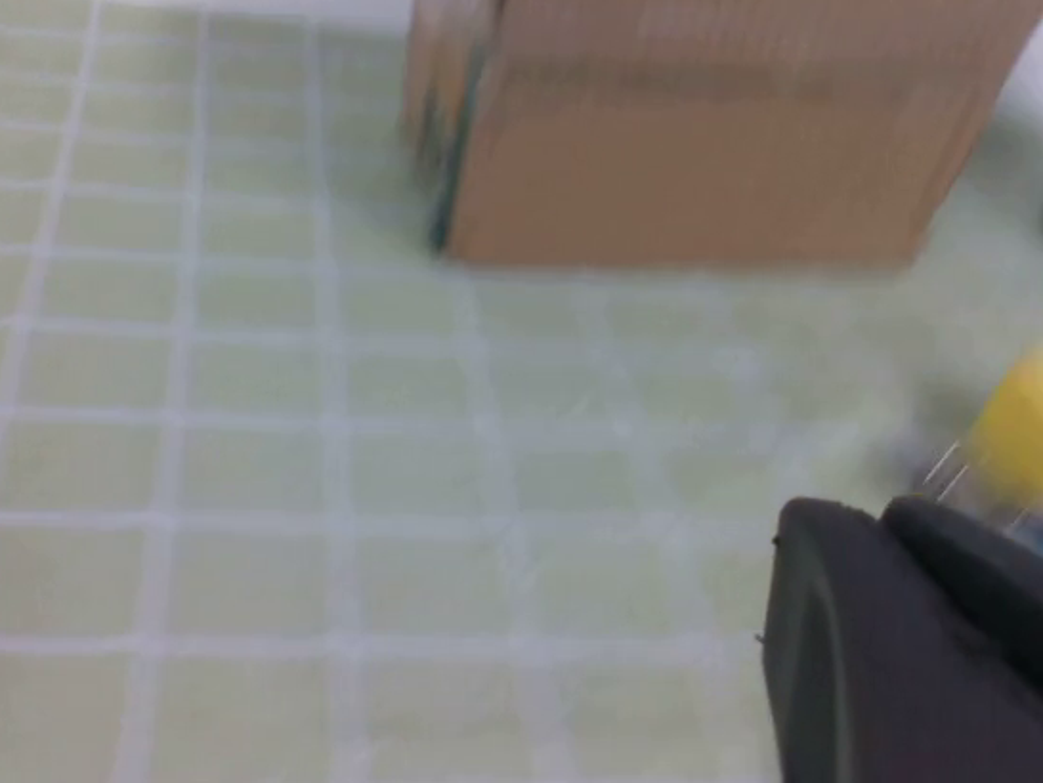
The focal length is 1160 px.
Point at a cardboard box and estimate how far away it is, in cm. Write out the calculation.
Pixel: (659, 77)
Edges: (409, 62), (1001, 82)
Size in pixels = sqrt((1001 - 409)^2 + (82 - 62)^2) = 592 px
Real size: about 21.8 cm
Distance from the camera = focal length * real size / size in pixels = 1160 * 21.8 / 592 = 42.7 cm
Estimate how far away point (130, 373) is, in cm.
35.8
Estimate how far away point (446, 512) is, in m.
0.33
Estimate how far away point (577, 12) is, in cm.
36.8
